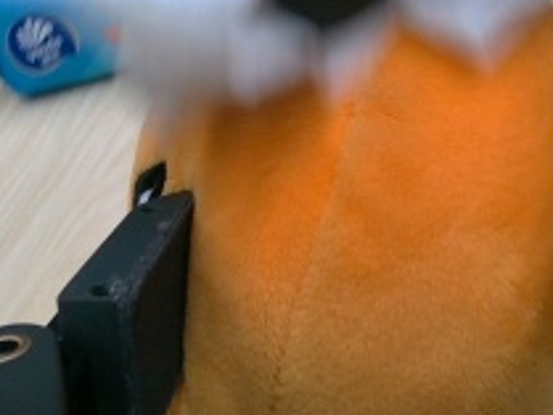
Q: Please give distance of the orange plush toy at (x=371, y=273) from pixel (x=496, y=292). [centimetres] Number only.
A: 1.7
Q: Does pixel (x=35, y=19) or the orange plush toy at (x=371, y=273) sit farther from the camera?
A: pixel (x=35, y=19)
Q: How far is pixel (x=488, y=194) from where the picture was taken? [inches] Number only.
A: 3.0
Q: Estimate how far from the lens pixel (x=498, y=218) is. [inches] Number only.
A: 3.0
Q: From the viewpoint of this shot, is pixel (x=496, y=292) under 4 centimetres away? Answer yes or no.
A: no
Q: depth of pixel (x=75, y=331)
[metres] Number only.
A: 0.069
